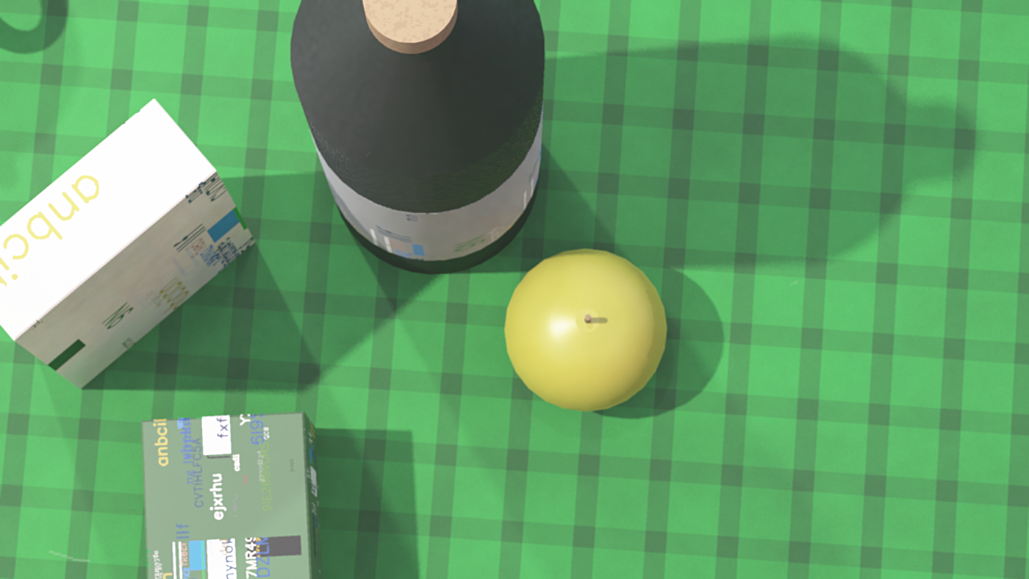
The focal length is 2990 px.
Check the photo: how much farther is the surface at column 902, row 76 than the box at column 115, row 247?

18.0 centimetres

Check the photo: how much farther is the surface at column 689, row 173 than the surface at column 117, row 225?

17.3 centimetres

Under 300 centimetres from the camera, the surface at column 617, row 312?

yes

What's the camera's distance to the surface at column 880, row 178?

125.9 centimetres

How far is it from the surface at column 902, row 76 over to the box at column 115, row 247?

36.5 centimetres

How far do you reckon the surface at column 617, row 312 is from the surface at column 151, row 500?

19.8 centimetres

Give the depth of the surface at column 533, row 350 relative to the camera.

119.6 centimetres

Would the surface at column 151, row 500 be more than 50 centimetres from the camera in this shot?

yes

